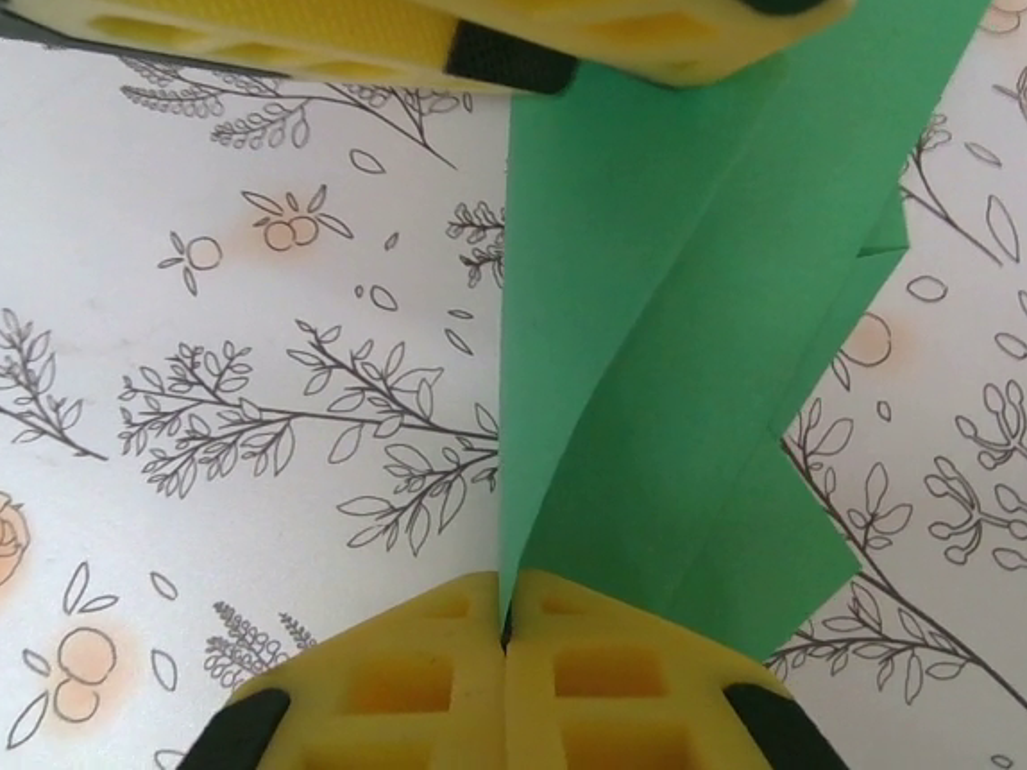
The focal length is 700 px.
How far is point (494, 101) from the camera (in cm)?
11.9
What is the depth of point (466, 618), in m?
0.077
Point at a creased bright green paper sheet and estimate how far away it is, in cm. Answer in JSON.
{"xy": [623, 430], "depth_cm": 10.3}
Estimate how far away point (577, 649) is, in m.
0.070
